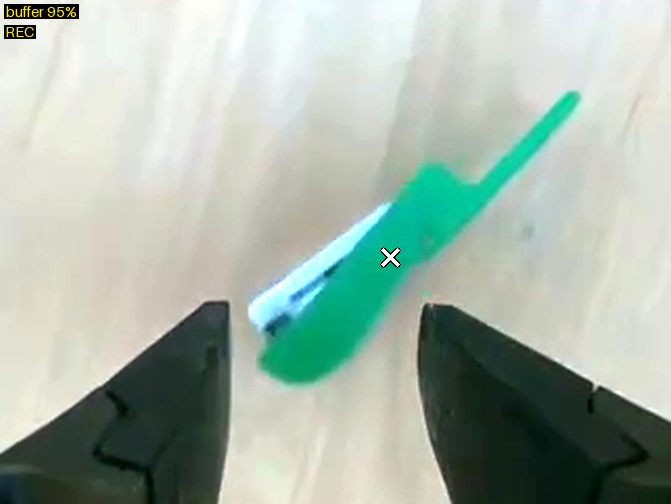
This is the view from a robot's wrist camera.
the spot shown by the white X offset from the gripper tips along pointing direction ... 2 centimetres
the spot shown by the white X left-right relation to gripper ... right
